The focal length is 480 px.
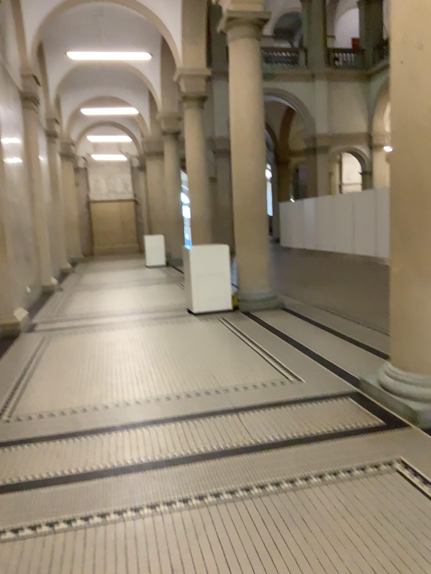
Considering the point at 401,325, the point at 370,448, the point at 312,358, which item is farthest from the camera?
the point at 312,358

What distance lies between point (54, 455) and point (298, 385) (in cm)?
192

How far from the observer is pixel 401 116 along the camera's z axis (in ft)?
10.2

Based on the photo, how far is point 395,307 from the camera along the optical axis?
3.29m

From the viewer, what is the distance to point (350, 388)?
3779mm

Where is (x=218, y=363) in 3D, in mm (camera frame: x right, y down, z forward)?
(13, 738, 4555)

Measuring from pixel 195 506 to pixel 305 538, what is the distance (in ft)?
1.83

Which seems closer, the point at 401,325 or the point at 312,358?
the point at 401,325

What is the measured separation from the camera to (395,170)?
10.4ft

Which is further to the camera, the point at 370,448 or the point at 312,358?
the point at 312,358

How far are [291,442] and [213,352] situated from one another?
6.57 feet

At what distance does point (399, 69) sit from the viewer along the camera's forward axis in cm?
315

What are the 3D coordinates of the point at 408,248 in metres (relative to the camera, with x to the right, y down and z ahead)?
(1.24, -0.23, 3.10)

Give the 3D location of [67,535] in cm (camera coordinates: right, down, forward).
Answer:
(-68, 114, 219)

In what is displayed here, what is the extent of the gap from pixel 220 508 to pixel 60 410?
6.11ft

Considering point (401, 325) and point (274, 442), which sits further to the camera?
point (401, 325)

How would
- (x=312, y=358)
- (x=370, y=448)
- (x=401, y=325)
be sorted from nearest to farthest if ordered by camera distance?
(x=370, y=448), (x=401, y=325), (x=312, y=358)

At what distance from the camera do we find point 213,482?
2553 millimetres

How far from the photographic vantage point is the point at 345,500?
91.3 inches

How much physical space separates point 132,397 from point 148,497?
4.96 feet

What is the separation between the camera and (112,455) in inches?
115

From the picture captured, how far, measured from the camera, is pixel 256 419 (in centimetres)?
332

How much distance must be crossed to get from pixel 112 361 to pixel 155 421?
152 cm
